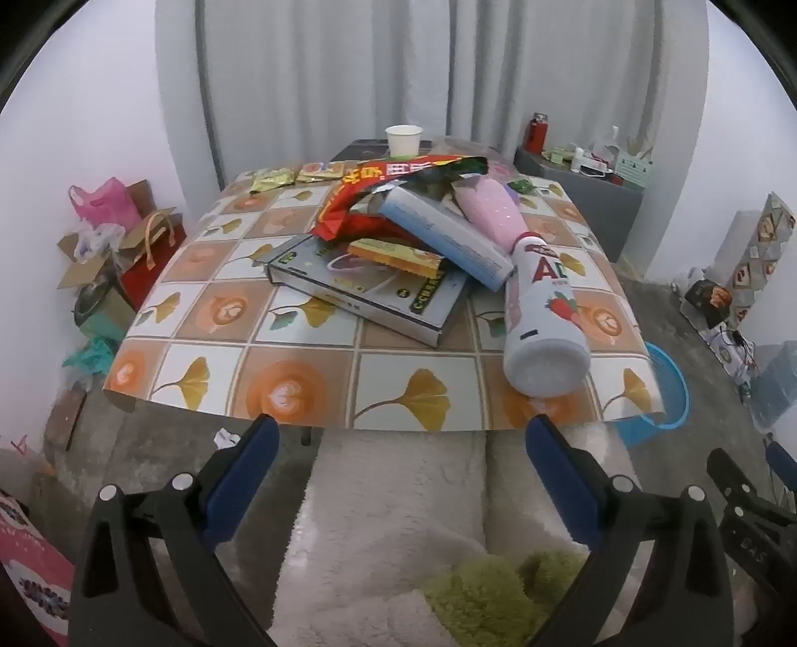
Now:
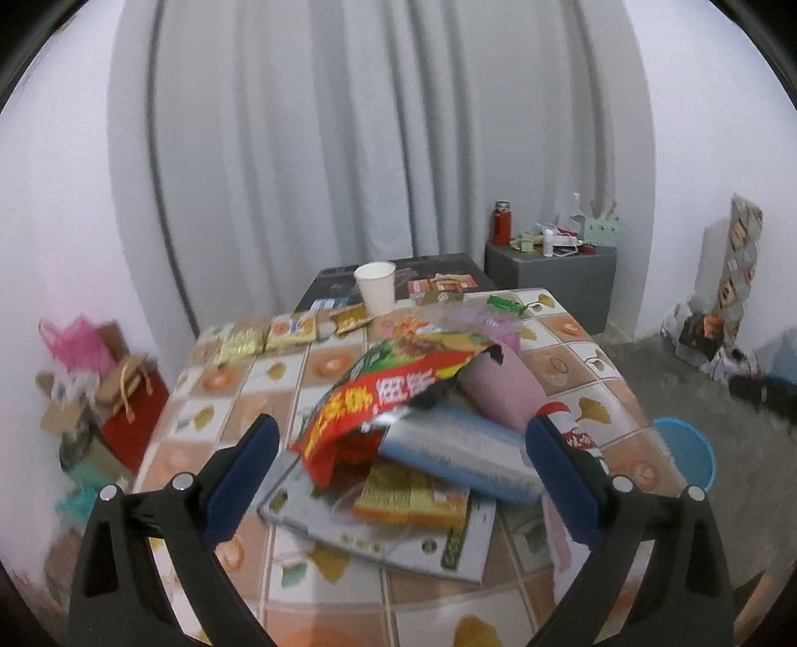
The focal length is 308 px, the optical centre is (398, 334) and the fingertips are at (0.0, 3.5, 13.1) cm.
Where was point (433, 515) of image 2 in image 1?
[412, 261]
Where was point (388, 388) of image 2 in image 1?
[395, 168]
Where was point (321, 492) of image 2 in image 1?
[325, 251]
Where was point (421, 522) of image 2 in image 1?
[401, 267]
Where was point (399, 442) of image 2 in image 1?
[395, 203]
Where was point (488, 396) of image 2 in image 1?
[474, 204]
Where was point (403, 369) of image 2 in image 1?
[408, 161]
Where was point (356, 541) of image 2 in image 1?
[344, 283]
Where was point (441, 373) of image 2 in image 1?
[436, 162]
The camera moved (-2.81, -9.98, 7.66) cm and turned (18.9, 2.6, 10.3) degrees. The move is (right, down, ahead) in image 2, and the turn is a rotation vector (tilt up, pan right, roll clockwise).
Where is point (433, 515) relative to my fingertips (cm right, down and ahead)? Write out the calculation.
Match in image 1: (412, 261)
Lens distortion: too large to triangulate
Depth by eye ≈ 18.2 cm
Right of the camera ≈ 2.4 cm
Down from the camera ≈ 12.4 cm
From the fingertips = (right, down, depth) - fingertips = (2.4, 12.4, 18.2) - (0.0, 3.5, 13.1) = (2.4, 8.9, 5.1) cm
Is that point where the fingertips would close? no
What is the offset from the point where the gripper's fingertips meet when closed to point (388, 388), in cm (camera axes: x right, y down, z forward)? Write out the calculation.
Match in image 1: (395, 168)
Lens distortion: too large to triangulate
Depth by eye ≈ 21.7 cm
Right of the camera = (x - centre x) * depth / focal length = (388 - 398) * 21.7 / 308 = -0.7 cm
Down from the camera = (y - centre y) * depth / focal length = (388 - 334) * 21.7 / 308 = 3.8 cm
From the fingertips = (right, down, depth) - fingertips = (-0.7, 3.8, 21.7) - (0.0, 3.5, 13.1) = (-0.7, 0.3, 8.6) cm
Is that point where the fingertips would close? no
